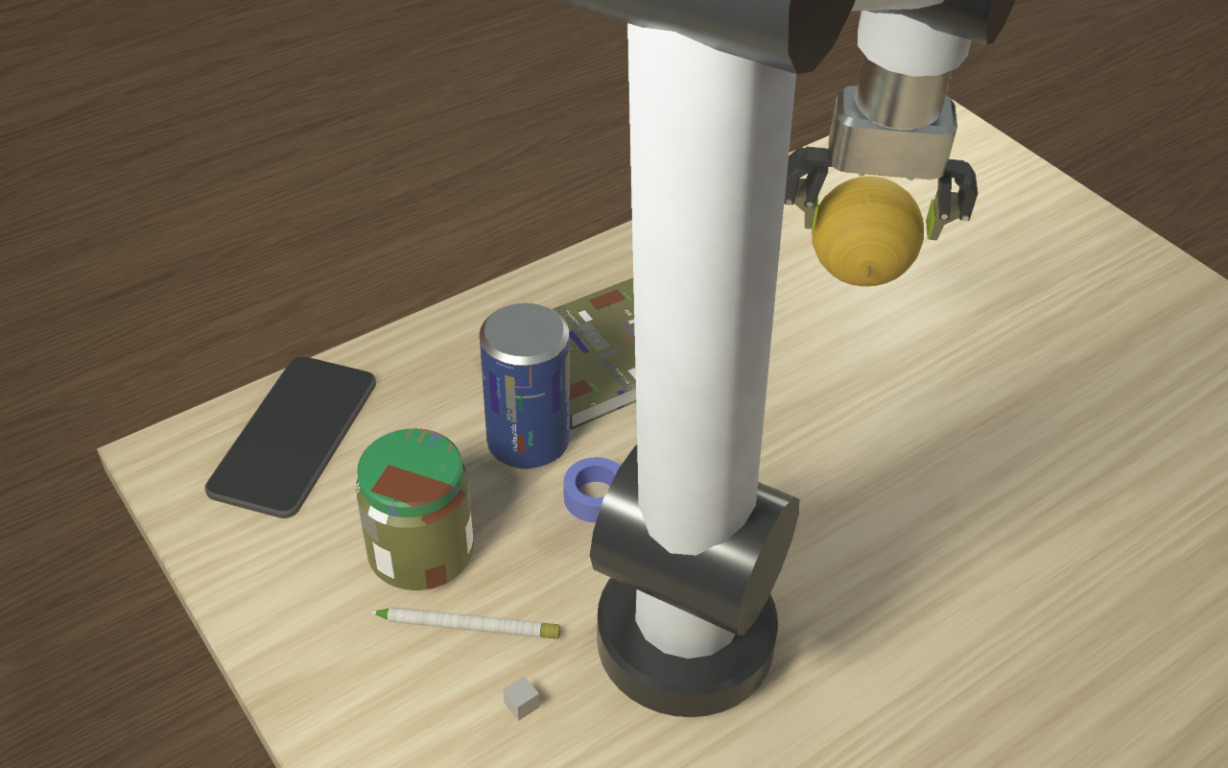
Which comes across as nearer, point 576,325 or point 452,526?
point 452,526

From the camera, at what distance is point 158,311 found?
2216 millimetres

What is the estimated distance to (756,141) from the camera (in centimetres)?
57.4

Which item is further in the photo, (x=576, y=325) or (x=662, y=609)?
(x=576, y=325)

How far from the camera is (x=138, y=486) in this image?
1.037 meters

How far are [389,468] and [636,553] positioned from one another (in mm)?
199

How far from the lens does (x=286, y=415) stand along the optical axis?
42.58 inches

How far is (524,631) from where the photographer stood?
942 millimetres

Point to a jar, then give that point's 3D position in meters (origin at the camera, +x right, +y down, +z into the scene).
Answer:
(414, 509), at (-0.134, 0.084, 0.908)

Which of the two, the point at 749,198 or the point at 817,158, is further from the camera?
the point at 817,158

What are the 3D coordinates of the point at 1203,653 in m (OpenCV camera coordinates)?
(0.414, 0.189, 0.949)

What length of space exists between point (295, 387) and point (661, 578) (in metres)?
0.416

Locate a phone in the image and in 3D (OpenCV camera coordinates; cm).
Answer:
[291,437], at (-25.5, 4.2, 106.5)

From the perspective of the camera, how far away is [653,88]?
22.07 inches

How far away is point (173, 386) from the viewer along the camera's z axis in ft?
6.878

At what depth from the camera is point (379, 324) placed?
7.235 ft

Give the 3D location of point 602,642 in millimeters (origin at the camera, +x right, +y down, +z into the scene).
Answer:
(-7, 174, 909)

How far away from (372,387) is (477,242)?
1273 mm

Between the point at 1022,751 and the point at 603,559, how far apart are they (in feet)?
1.018
